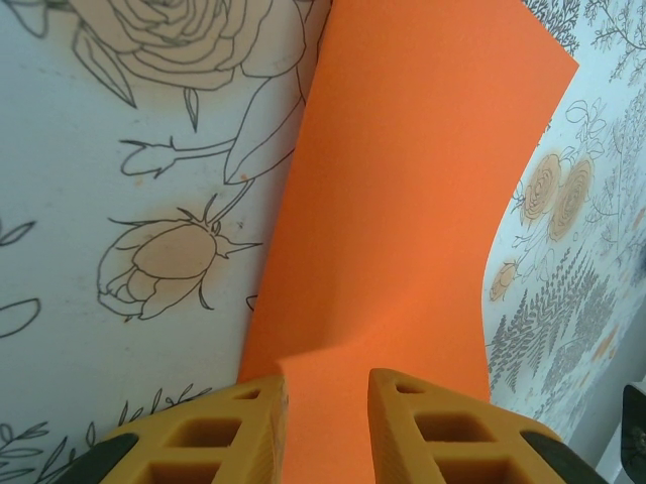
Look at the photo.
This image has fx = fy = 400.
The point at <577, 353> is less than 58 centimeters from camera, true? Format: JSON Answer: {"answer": true}
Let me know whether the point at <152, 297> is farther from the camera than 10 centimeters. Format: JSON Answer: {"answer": false}
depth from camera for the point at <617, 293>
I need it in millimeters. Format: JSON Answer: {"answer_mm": 364}
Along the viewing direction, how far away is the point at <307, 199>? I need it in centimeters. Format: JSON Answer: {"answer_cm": 7.7}
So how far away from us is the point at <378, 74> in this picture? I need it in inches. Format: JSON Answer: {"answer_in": 3.0}
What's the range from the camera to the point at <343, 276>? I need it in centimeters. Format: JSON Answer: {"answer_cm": 9.1}
